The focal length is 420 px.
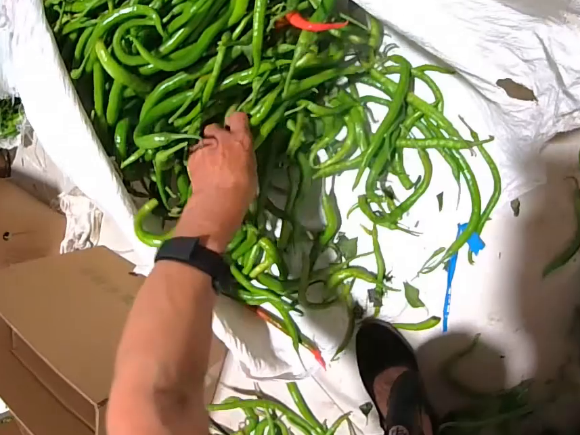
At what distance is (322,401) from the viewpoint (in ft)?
2.133

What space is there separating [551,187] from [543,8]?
32.4cm

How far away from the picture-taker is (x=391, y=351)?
591 mm

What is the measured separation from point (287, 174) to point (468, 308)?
0.326m

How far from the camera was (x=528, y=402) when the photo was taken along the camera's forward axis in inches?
20.23

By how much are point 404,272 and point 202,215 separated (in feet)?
1.056

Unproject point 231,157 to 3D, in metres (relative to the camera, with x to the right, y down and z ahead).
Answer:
(-0.063, -0.063, 0.438)

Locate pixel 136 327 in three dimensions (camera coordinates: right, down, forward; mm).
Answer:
(-122, 84, 302)

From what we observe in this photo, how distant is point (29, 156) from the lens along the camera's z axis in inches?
34.94

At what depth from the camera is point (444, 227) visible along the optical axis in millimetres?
553

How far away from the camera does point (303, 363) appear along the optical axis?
643 mm

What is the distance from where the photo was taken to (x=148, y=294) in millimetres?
326

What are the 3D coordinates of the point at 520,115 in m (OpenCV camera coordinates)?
(0.245, -0.113, 0.391)

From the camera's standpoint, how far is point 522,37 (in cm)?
29.4

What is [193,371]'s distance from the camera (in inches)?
11.93

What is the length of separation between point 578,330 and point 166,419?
557 millimetres
